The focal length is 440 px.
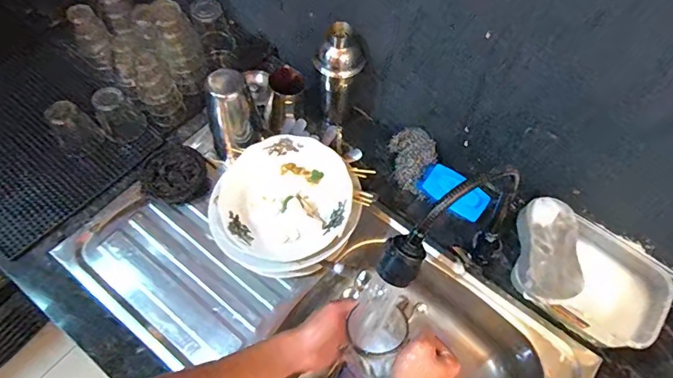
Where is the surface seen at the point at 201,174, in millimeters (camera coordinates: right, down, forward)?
(-225, -24, 741)

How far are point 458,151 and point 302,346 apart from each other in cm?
41.6

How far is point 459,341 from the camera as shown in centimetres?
75.7

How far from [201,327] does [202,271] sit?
87 mm

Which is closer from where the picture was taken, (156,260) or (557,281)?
(557,281)

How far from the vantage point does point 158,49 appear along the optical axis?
27.99 inches

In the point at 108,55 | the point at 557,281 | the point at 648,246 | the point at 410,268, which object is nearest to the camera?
the point at 410,268

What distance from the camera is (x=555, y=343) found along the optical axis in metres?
0.646

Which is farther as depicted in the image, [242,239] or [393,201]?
[393,201]

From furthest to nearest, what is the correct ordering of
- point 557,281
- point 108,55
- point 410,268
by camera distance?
point 108,55, point 557,281, point 410,268

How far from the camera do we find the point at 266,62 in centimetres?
91.6

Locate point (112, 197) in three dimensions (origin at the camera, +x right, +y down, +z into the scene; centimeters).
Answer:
(-36.7, 1.5, 73.0)

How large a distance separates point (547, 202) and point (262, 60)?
0.606 metres

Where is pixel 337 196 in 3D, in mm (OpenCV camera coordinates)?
(1, 11, 620)

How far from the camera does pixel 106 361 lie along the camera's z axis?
0.613 m

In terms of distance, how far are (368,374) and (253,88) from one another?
56.2 cm

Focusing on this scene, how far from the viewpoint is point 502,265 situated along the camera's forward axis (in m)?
0.719

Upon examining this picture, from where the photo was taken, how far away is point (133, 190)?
72.5cm

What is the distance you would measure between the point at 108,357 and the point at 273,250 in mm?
277

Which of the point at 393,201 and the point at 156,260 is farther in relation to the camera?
the point at 393,201

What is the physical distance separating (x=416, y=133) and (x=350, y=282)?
0.287 metres

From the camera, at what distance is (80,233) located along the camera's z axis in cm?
69.3

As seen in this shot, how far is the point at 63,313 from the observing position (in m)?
0.654
